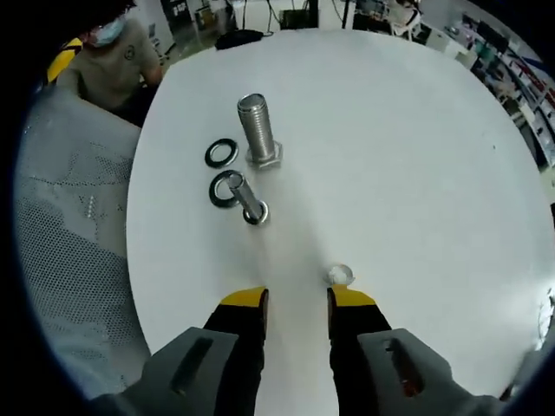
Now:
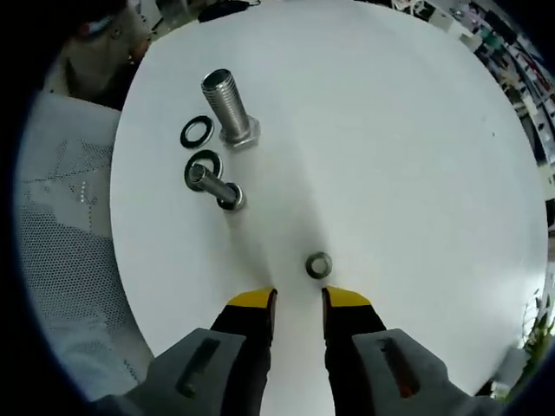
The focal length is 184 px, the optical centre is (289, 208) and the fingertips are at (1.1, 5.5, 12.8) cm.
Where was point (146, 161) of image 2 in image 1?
[168, 177]
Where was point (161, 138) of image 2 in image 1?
[183, 157]
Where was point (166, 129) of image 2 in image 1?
[190, 149]
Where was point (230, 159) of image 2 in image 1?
[255, 178]
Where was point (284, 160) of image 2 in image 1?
[305, 182]
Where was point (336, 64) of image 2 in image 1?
[345, 96]
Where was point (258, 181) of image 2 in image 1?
[282, 200]
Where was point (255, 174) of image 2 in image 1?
[279, 193]
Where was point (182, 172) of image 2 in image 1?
[207, 188]
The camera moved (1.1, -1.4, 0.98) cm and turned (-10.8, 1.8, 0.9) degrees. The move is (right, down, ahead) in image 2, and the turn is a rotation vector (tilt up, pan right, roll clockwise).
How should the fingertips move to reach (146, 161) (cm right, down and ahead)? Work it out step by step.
Same point in image 1: (168, 177)
Lens distortion: too large to triangulate
Depth by eye ~ 13.9 cm
Right of the camera ~ -14.3 cm
Down from the camera ~ -4.7 cm
Offset = (right, down, depth) - fingertips = (-14.3, -4.7, 13.9) - (1.1, 5.5, 12.8) = (-15.4, -10.2, 1.1) cm
Between the fingers? no
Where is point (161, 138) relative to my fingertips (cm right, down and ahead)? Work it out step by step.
Same point in image 1: (183, 157)
Lens distortion: too large to triangulate
Depth by eye ~ 14.3 cm
Right of the camera ~ -13.0 cm
Down from the camera ~ -7.1 cm
Offset = (right, down, depth) - fingertips = (-13.0, -7.1, 14.3) - (1.1, 5.5, 12.8) = (-14.1, -12.6, 1.5) cm
Between the fingers? no
